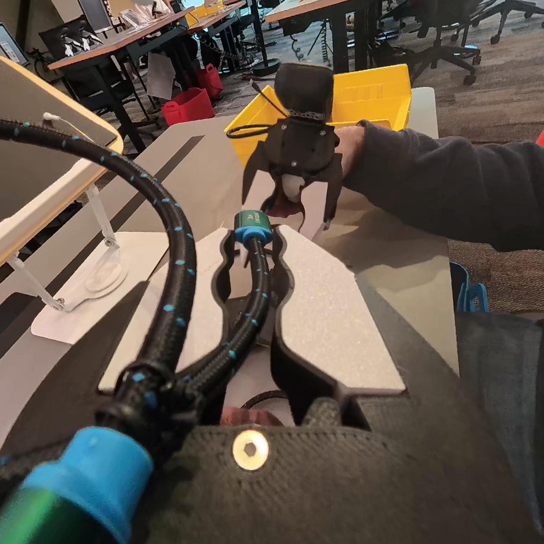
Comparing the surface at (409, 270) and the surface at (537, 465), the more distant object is the surface at (409, 270).
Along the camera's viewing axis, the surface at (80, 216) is 63.4 cm out.
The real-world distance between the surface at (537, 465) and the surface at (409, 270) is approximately 19.0 cm.
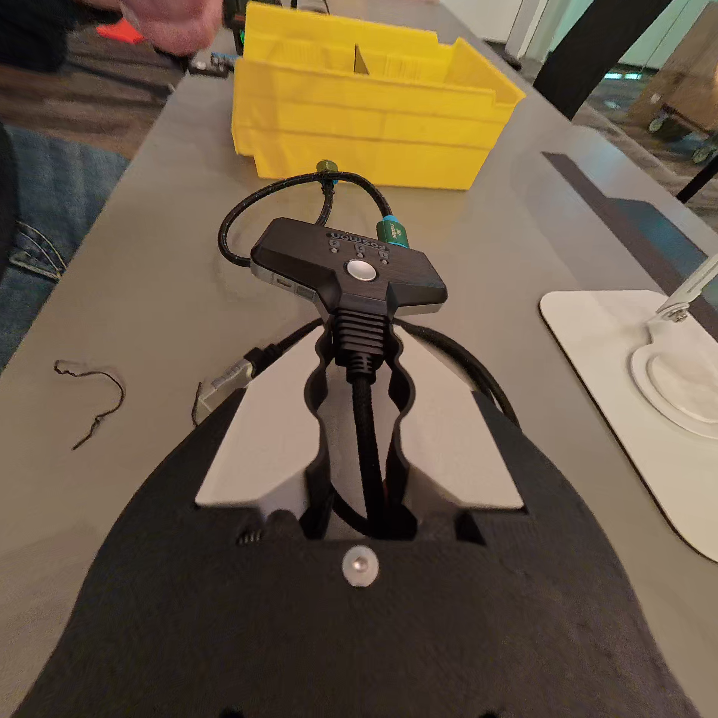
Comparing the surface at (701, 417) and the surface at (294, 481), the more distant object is the surface at (701, 417).
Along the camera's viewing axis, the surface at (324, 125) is 30.8 cm out.
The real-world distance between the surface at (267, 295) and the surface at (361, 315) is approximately 14.8 cm.
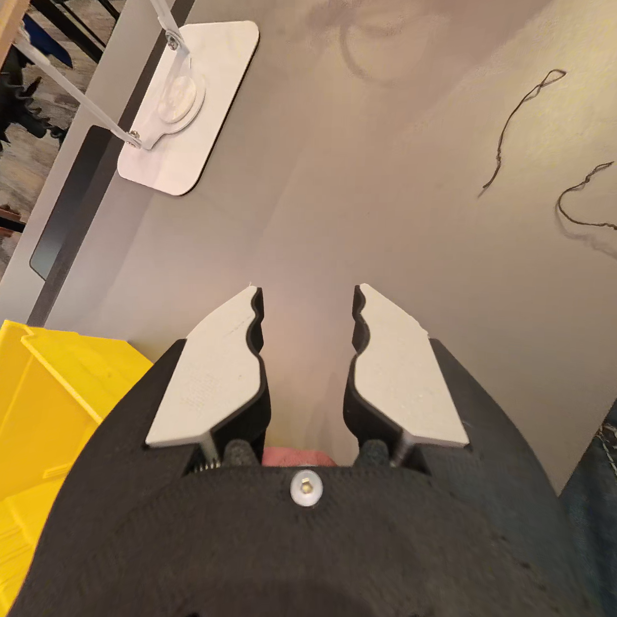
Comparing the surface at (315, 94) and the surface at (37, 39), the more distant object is the surface at (37, 39).
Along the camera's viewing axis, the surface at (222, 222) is 28.7 cm out.
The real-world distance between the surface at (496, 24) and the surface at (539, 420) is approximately 30.2 cm.
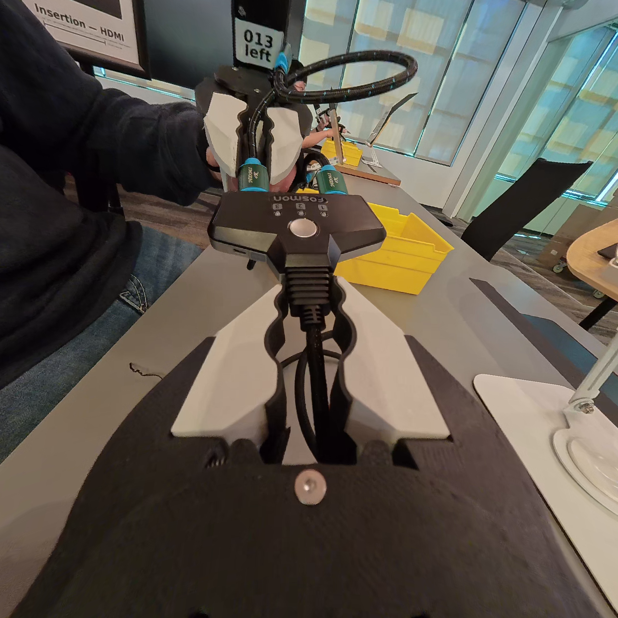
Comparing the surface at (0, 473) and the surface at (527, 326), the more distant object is the surface at (527, 326).
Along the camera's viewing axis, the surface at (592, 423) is 30.3 cm out.
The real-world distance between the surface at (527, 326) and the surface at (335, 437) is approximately 54.8 cm.
